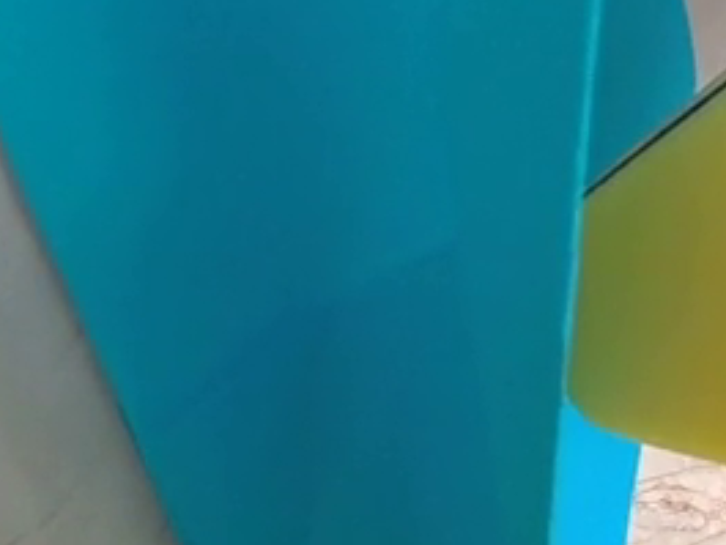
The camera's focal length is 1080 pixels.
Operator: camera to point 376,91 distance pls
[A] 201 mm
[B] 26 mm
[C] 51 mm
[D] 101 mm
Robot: D
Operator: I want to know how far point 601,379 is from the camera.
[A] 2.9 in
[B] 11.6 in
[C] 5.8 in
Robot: A
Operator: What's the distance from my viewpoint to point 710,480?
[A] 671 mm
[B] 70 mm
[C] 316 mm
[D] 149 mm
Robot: D
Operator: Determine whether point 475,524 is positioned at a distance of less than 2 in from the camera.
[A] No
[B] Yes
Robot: A
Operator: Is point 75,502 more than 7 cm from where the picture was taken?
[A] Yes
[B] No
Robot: A
